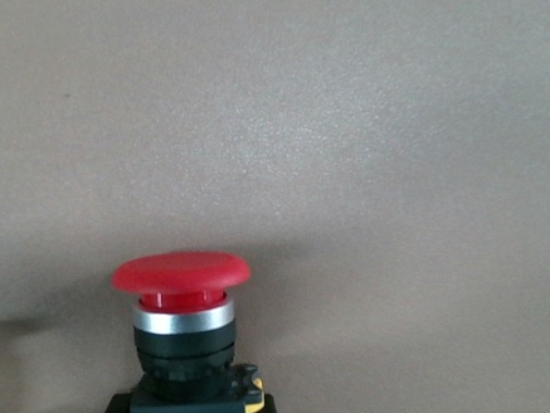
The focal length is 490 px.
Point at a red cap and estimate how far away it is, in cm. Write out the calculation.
Location: (175, 283)
Opposite edges: (112, 282), (241, 282)
Span in the image = 241 - 112 = 129 px
Actual span ~ 3.6 cm
Depth = focal length * actual span / span in the image = 490 * 3.6 / 129 = 13.7 cm
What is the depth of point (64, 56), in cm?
15.2
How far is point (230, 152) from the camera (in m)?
0.156
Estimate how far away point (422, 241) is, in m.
0.159
